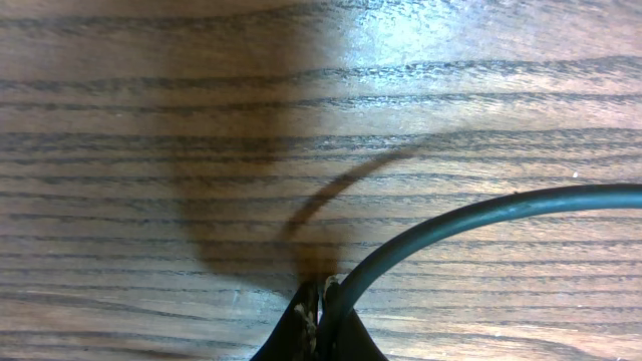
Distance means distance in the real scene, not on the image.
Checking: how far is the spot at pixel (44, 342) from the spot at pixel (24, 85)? around 7.3 cm
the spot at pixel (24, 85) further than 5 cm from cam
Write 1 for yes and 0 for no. 1
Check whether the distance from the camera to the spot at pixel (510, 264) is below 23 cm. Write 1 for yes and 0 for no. 1
